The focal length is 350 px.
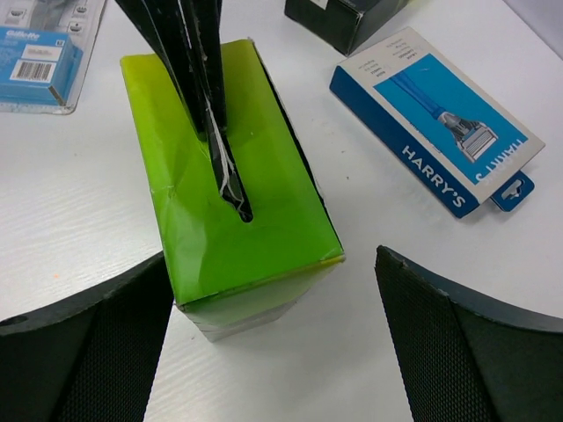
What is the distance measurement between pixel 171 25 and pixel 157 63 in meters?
0.043

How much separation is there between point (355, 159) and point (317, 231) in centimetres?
24.9

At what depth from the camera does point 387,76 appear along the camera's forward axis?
342 millimetres

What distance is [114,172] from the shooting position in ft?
0.999

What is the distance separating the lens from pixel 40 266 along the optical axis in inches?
10.45

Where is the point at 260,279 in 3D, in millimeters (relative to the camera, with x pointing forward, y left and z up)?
(100, 6, -20)

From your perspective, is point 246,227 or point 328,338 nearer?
point 246,227

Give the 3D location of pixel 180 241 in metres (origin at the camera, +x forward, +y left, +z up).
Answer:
(0.101, 0.029, -0.009)

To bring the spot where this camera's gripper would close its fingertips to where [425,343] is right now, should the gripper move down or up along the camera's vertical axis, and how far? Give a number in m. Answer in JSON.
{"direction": "down", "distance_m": 0.020}

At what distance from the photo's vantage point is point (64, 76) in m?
0.324

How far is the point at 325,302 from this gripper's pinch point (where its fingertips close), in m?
0.147

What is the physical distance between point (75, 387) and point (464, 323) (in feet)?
0.309

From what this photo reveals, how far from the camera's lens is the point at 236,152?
11.2 centimetres

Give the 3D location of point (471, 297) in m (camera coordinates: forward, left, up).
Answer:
(0.093, -0.052, -0.024)

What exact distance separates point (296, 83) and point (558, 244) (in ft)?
1.001

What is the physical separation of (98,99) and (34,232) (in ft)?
0.461

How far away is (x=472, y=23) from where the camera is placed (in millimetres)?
448

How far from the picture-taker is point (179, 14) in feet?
0.282

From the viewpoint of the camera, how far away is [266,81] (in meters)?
0.126

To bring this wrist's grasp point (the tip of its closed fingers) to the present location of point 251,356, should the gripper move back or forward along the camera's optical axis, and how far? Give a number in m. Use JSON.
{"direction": "forward", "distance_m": 0.109}

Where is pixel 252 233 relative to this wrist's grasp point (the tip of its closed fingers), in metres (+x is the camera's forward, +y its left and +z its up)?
(-0.045, 0.006, 0.014)

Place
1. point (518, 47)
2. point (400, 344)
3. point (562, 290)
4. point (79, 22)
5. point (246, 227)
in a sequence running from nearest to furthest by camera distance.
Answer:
point (246, 227)
point (400, 344)
point (562, 290)
point (79, 22)
point (518, 47)

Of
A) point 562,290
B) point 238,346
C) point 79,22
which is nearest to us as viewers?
point 238,346

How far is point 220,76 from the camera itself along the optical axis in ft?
0.321

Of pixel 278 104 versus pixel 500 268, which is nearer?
pixel 278 104

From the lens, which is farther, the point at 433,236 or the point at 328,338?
the point at 433,236

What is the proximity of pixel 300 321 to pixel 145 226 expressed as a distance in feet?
0.492
